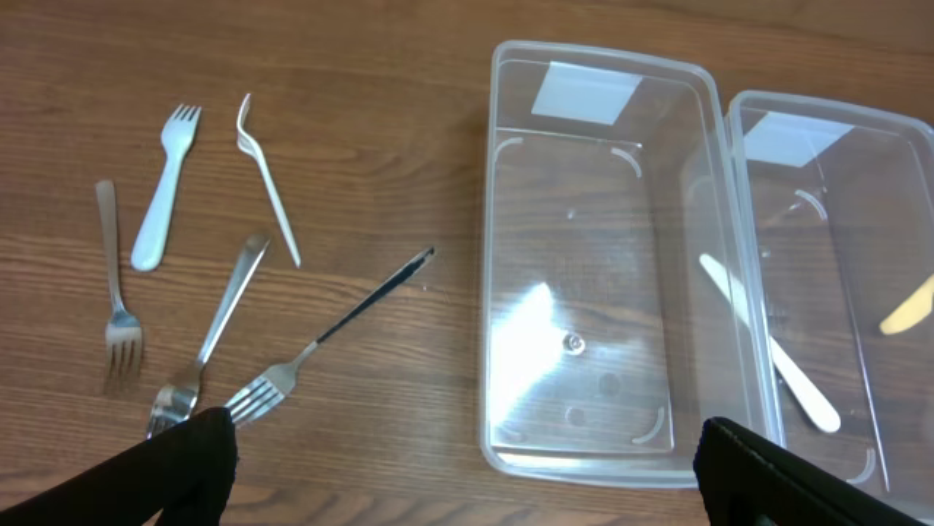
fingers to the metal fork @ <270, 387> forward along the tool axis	20 centimetres
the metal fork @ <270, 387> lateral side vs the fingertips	left
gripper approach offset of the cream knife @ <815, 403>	24 centimetres
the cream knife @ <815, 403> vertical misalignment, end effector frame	21 centimetres down
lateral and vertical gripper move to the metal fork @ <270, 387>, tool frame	15 centimetres left and 16 centimetres down
